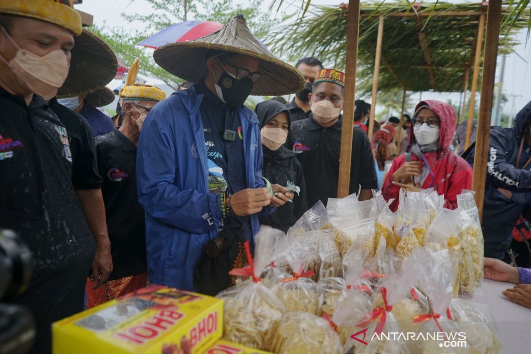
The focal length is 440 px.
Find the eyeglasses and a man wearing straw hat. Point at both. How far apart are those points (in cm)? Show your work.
Eyeglasses: pixel (241, 72), depth ≈ 141.7 cm
Man wearing straw hat: pixel (206, 153), depth ≈ 135.6 cm
Difference across the image ≈ 28.1 cm
Depth difference = 141.7 - 135.6 = 6.1 cm
Straight-line distance = √(difference across the image² + depth difference²) = √(28.1² + 6.1²) = 28.8 cm
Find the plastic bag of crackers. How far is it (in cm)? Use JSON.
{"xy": [472, 232], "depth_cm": 119.9}
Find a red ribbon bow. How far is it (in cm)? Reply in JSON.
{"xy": [379, 313], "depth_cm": 83.0}
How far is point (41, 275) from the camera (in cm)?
100.0
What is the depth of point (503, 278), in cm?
132.5
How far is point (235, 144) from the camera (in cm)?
144.0
